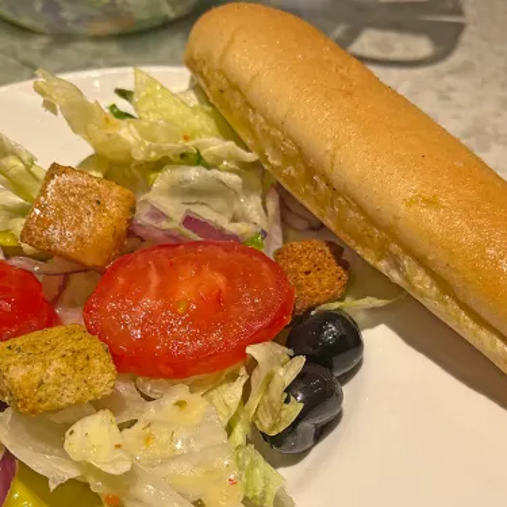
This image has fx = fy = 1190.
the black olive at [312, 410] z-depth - 26 cm.
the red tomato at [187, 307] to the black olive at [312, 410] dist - 4 cm.
